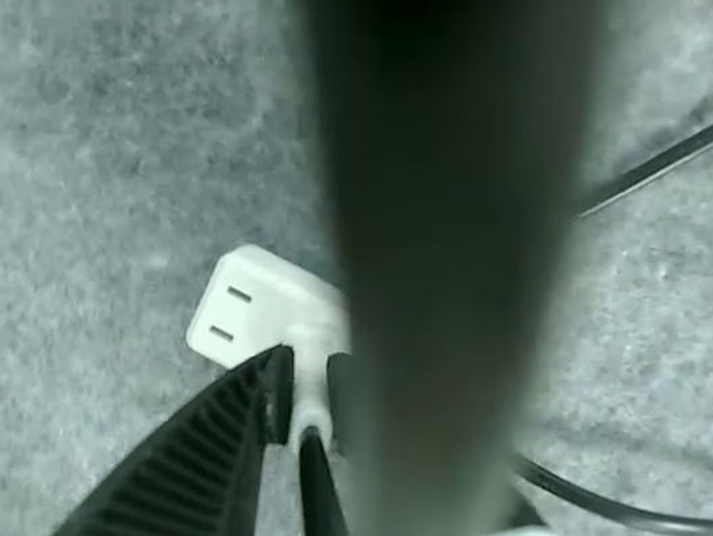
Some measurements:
How far from the camera would you say the gray carpet at [72, 126] is? Tell me briefly.
0.169 metres.
How far from the camera would you say the white socket at [240, 307] is? Tell me briefly.
0.170 metres.
How far from the camera would you say point [666, 302] is? Tell me briefly.
0.156 metres.
How far from the camera would you say point [685, 519] is? Tell me briefly.
0.168 metres.
How far from the camera would you say point [656, 27] is? Tell me briefly.
0.143 metres.
